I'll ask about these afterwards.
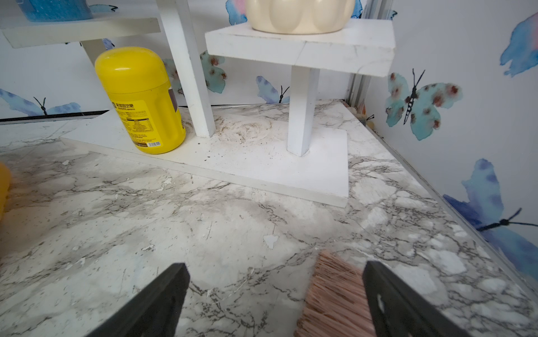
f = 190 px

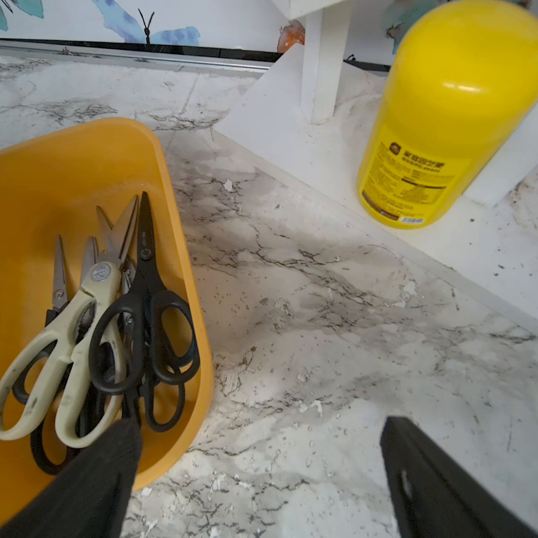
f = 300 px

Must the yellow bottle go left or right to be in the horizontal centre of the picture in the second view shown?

Left

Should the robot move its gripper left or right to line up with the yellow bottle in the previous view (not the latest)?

Left

